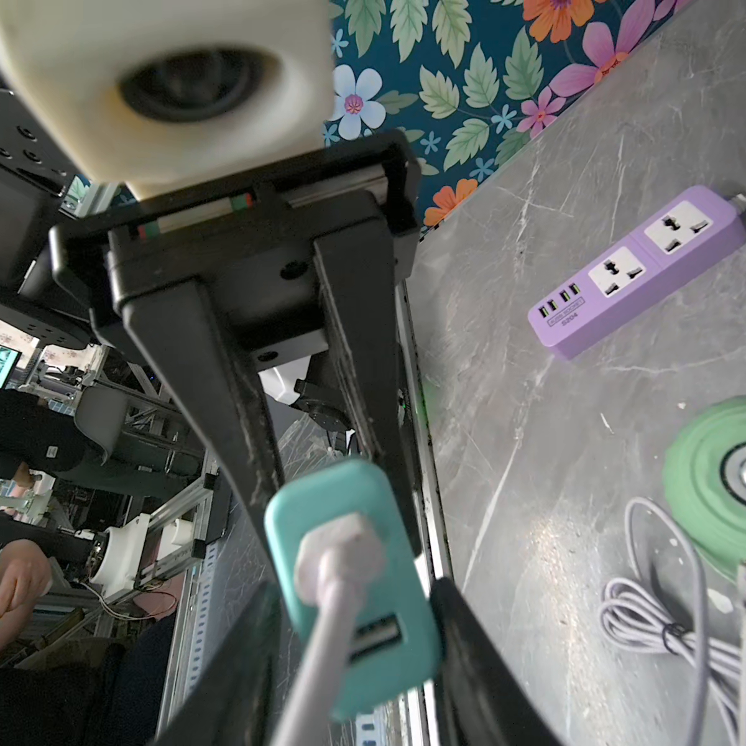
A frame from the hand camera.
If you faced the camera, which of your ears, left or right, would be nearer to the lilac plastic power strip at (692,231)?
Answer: left
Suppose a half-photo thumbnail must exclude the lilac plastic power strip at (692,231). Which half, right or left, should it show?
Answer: left
